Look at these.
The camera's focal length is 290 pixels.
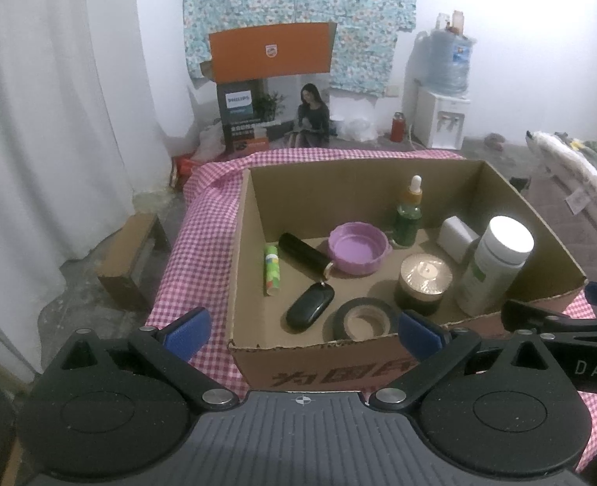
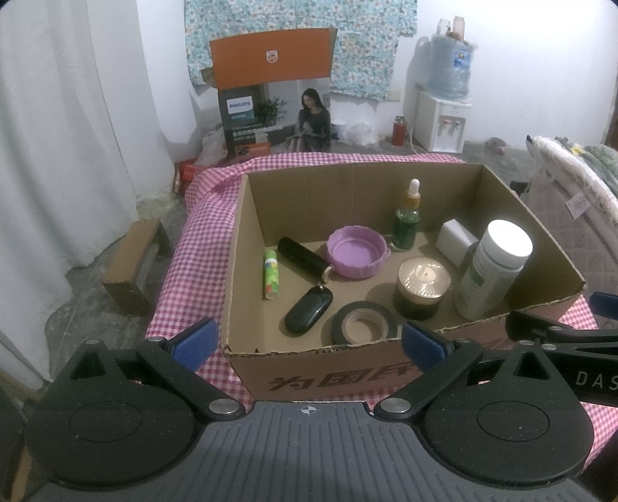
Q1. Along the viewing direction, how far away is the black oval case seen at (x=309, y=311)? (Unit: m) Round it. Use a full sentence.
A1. The camera sees the black oval case seen at (x=309, y=311) at a depth of 0.29 m.

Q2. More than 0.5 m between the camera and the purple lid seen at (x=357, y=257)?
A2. No

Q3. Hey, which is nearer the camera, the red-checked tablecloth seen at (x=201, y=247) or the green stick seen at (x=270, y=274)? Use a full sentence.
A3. Comparing the red-checked tablecloth seen at (x=201, y=247) and the green stick seen at (x=270, y=274), the smaller distance from the camera belongs to the green stick.

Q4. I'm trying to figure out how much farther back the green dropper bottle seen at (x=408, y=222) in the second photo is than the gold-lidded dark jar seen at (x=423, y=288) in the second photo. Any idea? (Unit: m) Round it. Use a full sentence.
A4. Measured from the camera, the green dropper bottle seen at (x=408, y=222) in the second photo sits behind the gold-lidded dark jar seen at (x=423, y=288) in the second photo by 0.06 m.

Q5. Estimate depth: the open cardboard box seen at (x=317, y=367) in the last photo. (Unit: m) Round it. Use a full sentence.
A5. The estimated depth of the open cardboard box seen at (x=317, y=367) in the last photo from the camera is 0.17 m.

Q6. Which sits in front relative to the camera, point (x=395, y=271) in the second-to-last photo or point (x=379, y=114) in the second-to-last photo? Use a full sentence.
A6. Out of point (x=395, y=271) in the second-to-last photo and point (x=379, y=114) in the second-to-last photo, closest to the camera is point (x=395, y=271) in the second-to-last photo.

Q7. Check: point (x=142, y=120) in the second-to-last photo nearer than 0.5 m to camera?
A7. No

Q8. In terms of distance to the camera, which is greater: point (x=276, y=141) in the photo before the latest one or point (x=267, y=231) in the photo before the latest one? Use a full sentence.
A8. Of the two, point (x=276, y=141) in the photo before the latest one and point (x=267, y=231) in the photo before the latest one, the farther is point (x=276, y=141) in the photo before the latest one.

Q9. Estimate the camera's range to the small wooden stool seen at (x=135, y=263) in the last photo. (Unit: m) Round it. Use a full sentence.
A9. The small wooden stool seen at (x=135, y=263) in the last photo sits 0.76 m from the camera.

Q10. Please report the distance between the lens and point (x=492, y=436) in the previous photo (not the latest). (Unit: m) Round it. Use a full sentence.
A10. The z-distance from the camera to point (x=492, y=436) in the previous photo (not the latest) is 0.04 m.

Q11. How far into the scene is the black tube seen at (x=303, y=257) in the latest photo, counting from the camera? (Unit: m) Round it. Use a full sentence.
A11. The depth of the black tube seen at (x=303, y=257) in the latest photo is 0.34 m.

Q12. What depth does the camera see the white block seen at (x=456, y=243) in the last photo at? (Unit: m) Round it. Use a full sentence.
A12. The scene depth at the white block seen at (x=456, y=243) in the last photo is 0.32 m.

